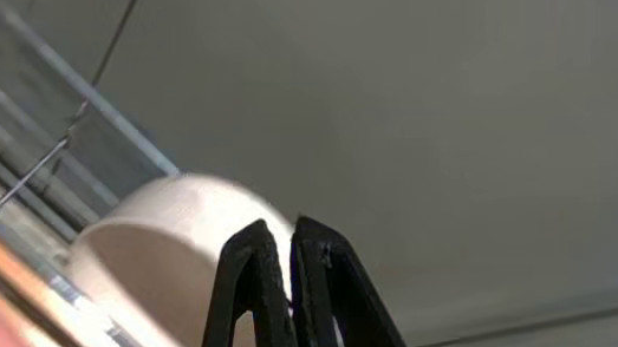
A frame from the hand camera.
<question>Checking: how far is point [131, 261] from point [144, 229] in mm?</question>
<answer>about 23 millimeters</answer>
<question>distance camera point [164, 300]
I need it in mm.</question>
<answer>about 342 millimeters</answer>
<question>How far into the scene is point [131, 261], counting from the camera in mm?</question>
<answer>about 339 millimeters</answer>
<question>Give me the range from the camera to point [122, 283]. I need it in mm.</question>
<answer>about 350 millimeters</answer>
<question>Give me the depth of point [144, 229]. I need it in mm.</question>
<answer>about 325 millimeters</answer>
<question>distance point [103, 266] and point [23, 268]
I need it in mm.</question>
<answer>about 46 millimeters</answer>
